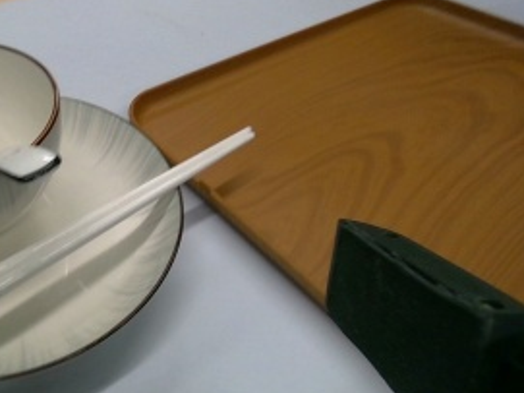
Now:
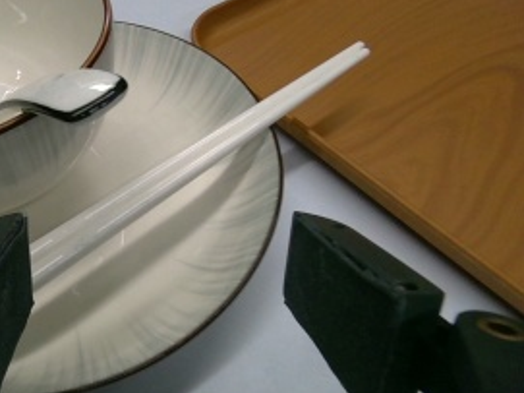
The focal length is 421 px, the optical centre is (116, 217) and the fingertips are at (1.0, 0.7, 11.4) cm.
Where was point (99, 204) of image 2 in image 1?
[45, 239]
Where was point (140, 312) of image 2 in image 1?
[72, 324]
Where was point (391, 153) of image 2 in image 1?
[272, 211]
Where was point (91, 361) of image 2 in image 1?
[31, 357]
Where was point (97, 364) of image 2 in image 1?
[35, 359]
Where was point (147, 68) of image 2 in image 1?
[91, 137]
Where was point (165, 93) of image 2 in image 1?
[104, 157]
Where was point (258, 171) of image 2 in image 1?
[167, 219]
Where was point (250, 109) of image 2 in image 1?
[164, 173]
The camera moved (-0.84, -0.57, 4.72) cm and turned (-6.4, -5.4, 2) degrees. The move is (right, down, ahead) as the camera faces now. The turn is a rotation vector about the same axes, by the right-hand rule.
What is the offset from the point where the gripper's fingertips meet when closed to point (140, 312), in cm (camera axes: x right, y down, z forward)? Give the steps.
Same point in image 1: (72, 324)
Lens distortion: small
Corrected for the turn = (72, 324) rotated by (6.4, 5.4, -2) degrees = (115, 275)
Disparity in y = 275 - 312 = -37 px
Pixels from centre = 275 - 217 = 58 px
Depth = (focal length × move down - pixels from centre × move ahead) / disparity = (421 × (-0.57) - 58 × 4.72) / (-37) = (-239.97 - 273.76) / (-37) = -513.73 / (-37) = 13.9 cm
Right of the camera = (x - centre x) × depth / focal length = (140 - 116) × 13.9 / 421 = 0.8 cm
Down from the camera = (y - centre y) × depth / focal length = (312 - 217) × 13.9 / 421 = 3.1 cm
Offset = (right, down, depth) - fingertips = (0.8, 3.1, 13.9) - (1.0, 0.7, 11.4) = (-0.2, 2.4, 2.5) cm
Would closing now pinch that exact spot? no
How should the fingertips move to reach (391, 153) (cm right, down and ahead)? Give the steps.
Same point in image 1: (272, 211)
Lens distortion: small
Corrected for the turn = (272, 211) rotated by (6.4, 5.4, -2) degrees = (319, 156)
Disparity in x = 319 - 391 = -72 px
Pixels from centre = 319 - 116 = 203 px
Depth = (focal length × move right - pixels from centre × move ahead) / disparity = (421 × (-0.84) - 203 × 4.72) / (-72) = (-353.64 - 958.16) / (-72) = -1311.8 / (-72) = 18.2 cm
Right of the camera = (x - centre x) × depth / focal length = (391 - 116) × 18.2 / 421 = 11.9 cm
Down from the camera = (y - centre y) × depth / focal length = (153 - 217) × 18.2 / 421 = -2.8 cm
Offset = (right, down, depth) - fingertips = (11.9, -2.8, 18.2) - (1.0, 0.7, 11.4) = (10.9, -3.5, 6.8) cm
Would closing now pinch that exact spot? no
